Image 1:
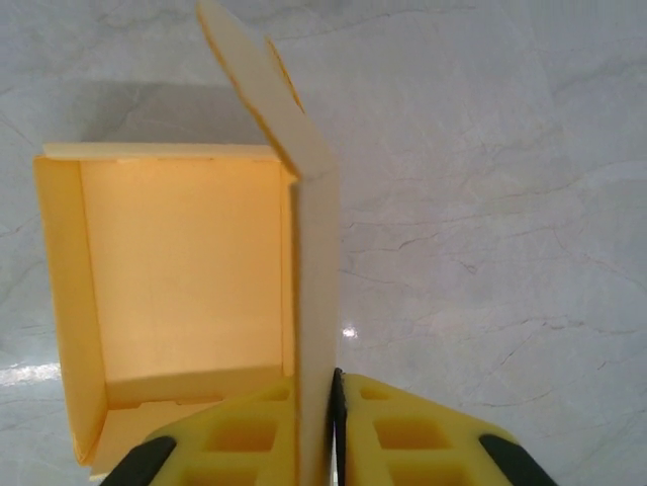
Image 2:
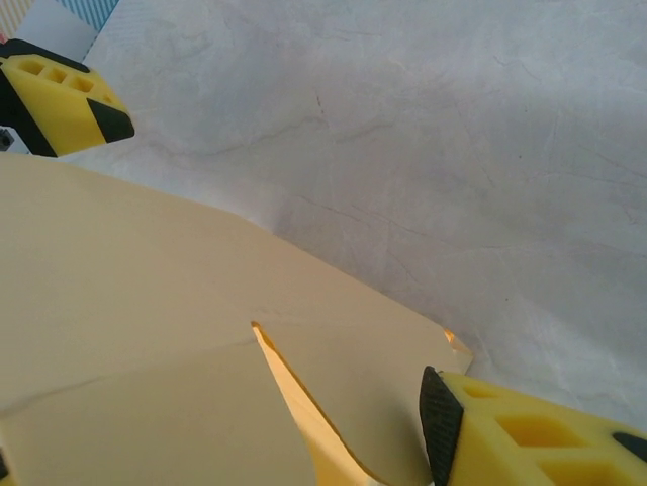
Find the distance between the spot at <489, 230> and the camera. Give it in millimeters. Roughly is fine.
194
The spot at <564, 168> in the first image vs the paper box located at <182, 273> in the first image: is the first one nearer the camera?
Nope.
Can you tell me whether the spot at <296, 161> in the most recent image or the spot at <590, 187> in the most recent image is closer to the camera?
spot at <590, 187> in the most recent image
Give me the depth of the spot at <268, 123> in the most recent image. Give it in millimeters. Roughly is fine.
313
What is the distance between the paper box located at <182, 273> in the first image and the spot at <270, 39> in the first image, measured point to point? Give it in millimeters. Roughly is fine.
130
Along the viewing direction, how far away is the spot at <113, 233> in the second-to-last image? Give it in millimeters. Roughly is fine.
201
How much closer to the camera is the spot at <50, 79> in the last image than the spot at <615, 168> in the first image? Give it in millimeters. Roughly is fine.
62
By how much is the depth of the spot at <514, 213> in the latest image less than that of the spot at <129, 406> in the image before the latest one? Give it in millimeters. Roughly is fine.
33
